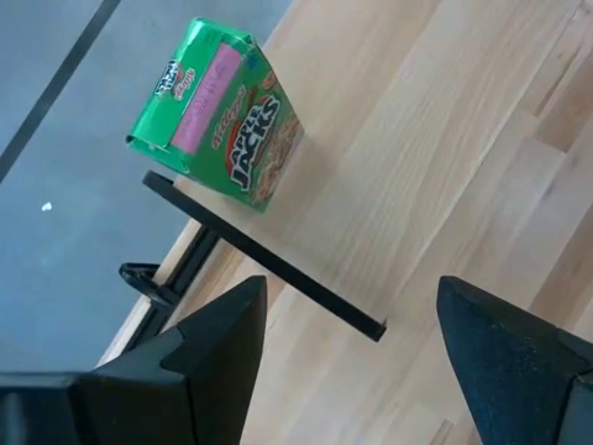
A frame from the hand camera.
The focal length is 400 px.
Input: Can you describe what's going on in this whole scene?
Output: A robot gripper with two dark fingers hovers over a light wooden surface. A small green Apple Jacks box stands near the edge, next to a long thin black bar. Beyond the edge there is a grey floor with a dark stripe across it.
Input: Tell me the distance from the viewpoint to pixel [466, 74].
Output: 28.8 cm
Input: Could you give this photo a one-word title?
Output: Workbench
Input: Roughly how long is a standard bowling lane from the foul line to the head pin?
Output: A standard bowling lane is about 60 feet, or roughly 18 metres, from the foul line to the head pin.
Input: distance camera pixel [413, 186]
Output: 28.5 cm
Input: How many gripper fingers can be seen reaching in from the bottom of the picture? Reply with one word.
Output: Two
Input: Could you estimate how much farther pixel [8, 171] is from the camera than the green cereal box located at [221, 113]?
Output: 148.1 cm
